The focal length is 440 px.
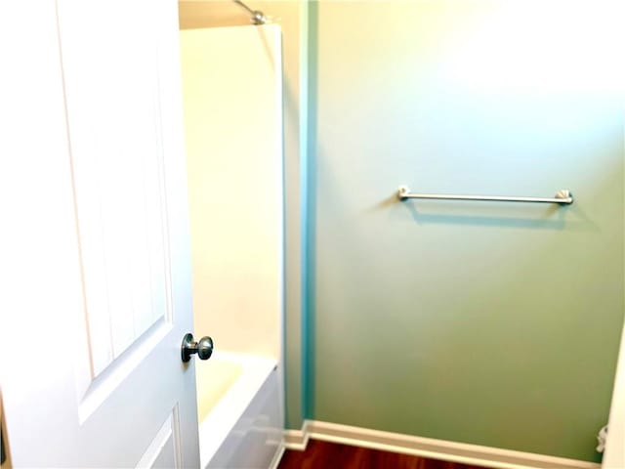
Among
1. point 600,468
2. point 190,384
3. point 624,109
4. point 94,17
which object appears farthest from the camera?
point 600,468

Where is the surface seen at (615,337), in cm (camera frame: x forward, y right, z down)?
(174, 120, 41)

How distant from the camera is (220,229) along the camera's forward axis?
189 cm

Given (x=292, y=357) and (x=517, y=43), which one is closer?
(x=517, y=43)

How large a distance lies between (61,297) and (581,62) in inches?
69.7

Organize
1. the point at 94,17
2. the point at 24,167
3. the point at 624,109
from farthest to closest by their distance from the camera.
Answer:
the point at 624,109 > the point at 94,17 > the point at 24,167

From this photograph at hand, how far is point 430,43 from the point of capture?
5.52 feet

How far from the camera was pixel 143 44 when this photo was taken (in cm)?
78

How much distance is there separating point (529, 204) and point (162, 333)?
4.73 feet

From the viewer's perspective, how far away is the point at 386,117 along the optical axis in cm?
177

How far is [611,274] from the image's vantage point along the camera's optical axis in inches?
66.7

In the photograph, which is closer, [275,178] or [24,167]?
[24,167]

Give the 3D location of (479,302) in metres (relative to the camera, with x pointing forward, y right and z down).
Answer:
(1.84, 0.70, 0.28)

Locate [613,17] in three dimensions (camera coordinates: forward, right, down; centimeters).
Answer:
(152, 104, -75)

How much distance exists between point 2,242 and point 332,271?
154cm

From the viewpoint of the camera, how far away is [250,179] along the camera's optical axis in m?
1.80

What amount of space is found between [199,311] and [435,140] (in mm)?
1256

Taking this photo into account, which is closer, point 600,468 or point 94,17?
point 94,17

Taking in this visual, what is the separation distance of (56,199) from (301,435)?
5.89ft

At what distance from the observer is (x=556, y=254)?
1727 millimetres

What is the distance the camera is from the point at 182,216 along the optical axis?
95 centimetres

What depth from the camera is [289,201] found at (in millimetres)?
1827

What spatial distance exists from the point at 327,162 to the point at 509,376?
1.20 meters
